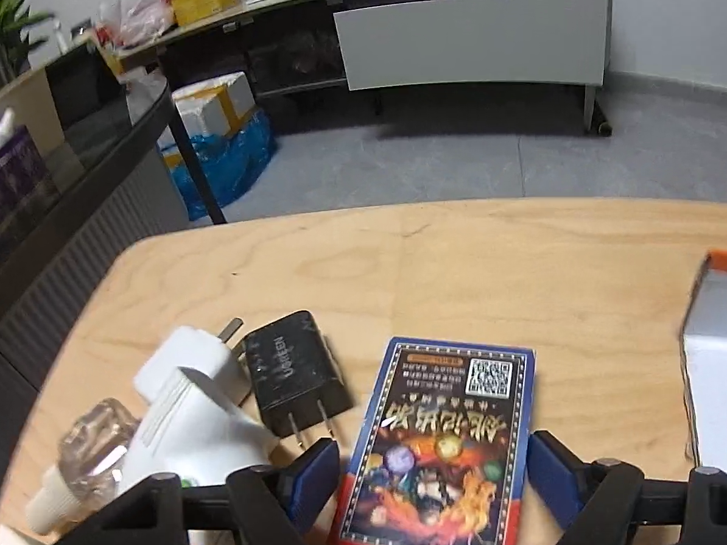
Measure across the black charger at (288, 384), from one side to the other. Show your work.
Actual size ≈ 3.5 cm
Edges: (255, 399), (336, 364)
Apparent size = √((336 − 255)² + (399 − 364)²) = 88 px
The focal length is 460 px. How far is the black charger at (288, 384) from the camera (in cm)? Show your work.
Distance = focal length × actual size ÷ apparent size = 460 × 3.5 ÷ 88 = 18.3 cm
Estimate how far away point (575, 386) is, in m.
0.179
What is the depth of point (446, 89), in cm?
132.4
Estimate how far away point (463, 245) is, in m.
0.241
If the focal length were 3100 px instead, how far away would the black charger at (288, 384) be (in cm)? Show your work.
Distance = focal length × actual size ÷ apparent size = 3100 × 3.5 ÷ 88 = 123.3 cm
